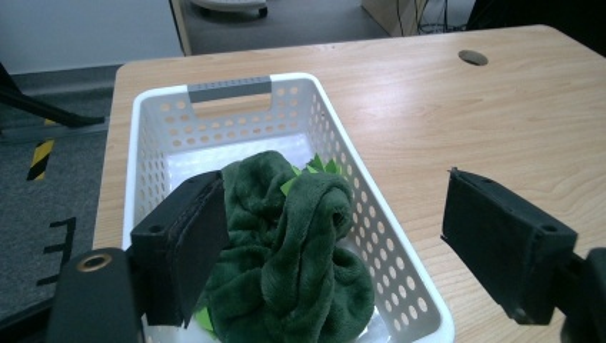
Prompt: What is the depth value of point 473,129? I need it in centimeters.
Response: 39.6 centimetres

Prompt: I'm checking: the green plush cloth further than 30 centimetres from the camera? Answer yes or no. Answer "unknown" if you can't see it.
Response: no

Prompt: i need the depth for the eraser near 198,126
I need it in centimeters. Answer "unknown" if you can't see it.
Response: unknown

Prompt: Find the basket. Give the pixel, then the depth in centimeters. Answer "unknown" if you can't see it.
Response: 300,77, 31.2 centimetres

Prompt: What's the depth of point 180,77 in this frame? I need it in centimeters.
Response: 42.4 centimetres

